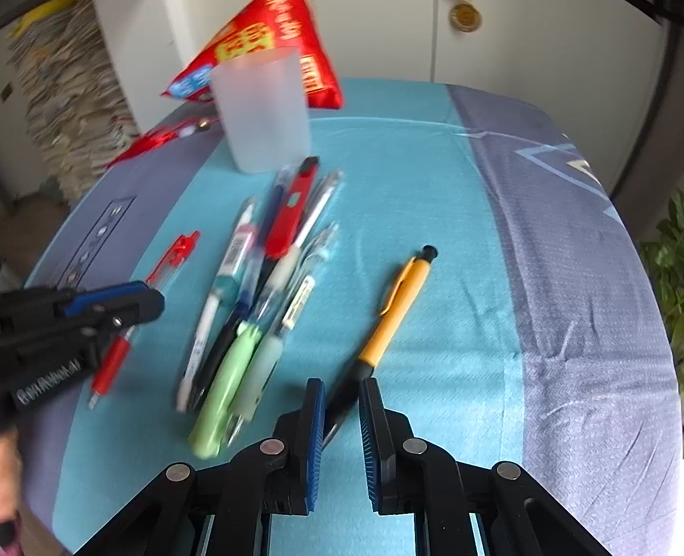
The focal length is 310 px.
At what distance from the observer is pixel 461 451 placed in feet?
0.362

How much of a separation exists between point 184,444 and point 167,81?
2.588 feet

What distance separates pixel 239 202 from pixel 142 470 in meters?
0.190

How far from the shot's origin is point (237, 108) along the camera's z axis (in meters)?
0.192

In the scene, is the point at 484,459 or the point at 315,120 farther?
the point at 315,120

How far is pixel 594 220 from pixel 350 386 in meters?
0.240

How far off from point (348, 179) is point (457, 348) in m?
0.148

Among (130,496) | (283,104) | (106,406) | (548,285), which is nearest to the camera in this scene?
(130,496)

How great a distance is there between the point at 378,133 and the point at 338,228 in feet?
0.447

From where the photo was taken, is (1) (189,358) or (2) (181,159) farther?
(2) (181,159)

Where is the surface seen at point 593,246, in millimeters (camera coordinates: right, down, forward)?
(191, -30, 177)

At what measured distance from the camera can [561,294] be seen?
0.507ft

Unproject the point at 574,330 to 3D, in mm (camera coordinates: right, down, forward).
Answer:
(133, 27, 139)

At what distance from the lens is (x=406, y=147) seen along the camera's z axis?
0.828ft

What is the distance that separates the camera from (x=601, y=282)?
15.8cm

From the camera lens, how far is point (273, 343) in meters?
0.138

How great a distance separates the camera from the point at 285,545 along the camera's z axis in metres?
0.090

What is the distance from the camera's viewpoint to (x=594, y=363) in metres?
0.124

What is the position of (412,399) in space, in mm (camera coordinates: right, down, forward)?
(31, 53, 126)

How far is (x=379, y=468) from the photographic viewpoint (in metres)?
0.066

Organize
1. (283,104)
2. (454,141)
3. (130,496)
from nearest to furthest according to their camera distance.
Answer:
(130,496) → (283,104) → (454,141)

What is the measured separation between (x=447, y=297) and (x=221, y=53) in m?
0.329

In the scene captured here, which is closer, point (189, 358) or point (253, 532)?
point (253, 532)
